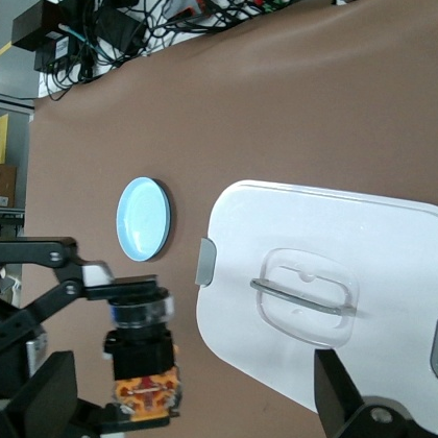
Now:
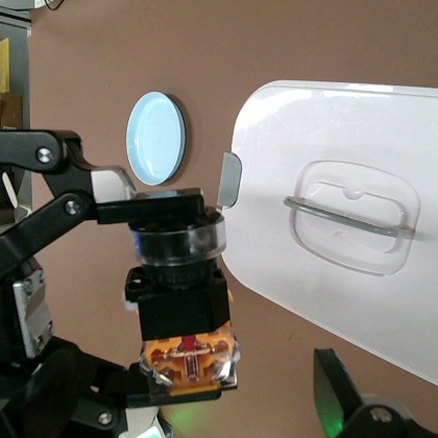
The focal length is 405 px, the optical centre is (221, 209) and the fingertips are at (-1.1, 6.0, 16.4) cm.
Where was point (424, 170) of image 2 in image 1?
[361, 259]
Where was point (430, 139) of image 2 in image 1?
[363, 234]
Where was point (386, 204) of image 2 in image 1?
[333, 287]
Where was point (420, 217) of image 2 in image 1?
[360, 298]
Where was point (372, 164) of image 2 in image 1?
[321, 253]
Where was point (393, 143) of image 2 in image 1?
[336, 236]
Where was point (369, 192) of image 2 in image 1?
[320, 276]
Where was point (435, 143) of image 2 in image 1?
[367, 238]
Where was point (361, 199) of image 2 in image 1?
[313, 282]
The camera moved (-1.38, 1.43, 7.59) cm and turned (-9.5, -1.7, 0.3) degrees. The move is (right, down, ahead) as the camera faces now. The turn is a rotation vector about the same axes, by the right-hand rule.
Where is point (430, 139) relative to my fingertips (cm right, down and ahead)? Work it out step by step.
In image 1: (363, 234)
Lens distortion: small
Corrected for the turn = (363, 234) rotated by (9.5, 1.7, -0.3) degrees = (377, 166)
Disparity in x = 377 - 430 = -53 px
Pixels from centre = 377 - 221 = 156 px
Depth = (focal length * move right - pixels from centre * move ahead) / disparity = (405 * (-1.38) - 156 * 7.59) / (-53) = (-558.9 - 1184.04) / (-53) = -1742.94 / (-53) = 32.9 cm
Right of the camera: about 17.2 cm
Down from the camera: about -5.7 cm
From the fingertips = (right, down, depth) - fingertips = (17.2, -5.7, 32.9) - (-1.1, 6.0, 16.4) = (18.3, -11.7, 16.5) cm
Between the fingers? no
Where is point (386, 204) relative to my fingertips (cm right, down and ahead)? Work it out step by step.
In image 1: (333, 287)
Lens distortion: small
Corrected for the turn = (333, 287) rotated by (9.5, 1.7, -0.3) degrees = (344, 219)
Disparity in x = 344 - 386 = -42 px
Pixels from centre = 344 - 221 = 123 px
Depth = (focal length * move right - pixels from centre * move ahead) / disparity = (405 * (-1.38) - 123 * 7.59) / (-42) = (-558.9 - 933.57) / (-42) = -1492.47 / (-42) = 35.5 cm
Right of the camera = (x - centre x) * depth / focal length = (386 - 221) * 35.5 / 405 = 14.5 cm
Down from the camera = (y - centre y) * depth / focal length = (204 - 209) * 35.5 / 405 = -0.4 cm
From the fingertips = (right, down, depth) - fingertips = (14.5, -0.4, 35.5) - (-1.1, 6.0, 16.4) = (15.6, -6.4, 19.1) cm
Between the fingers? no
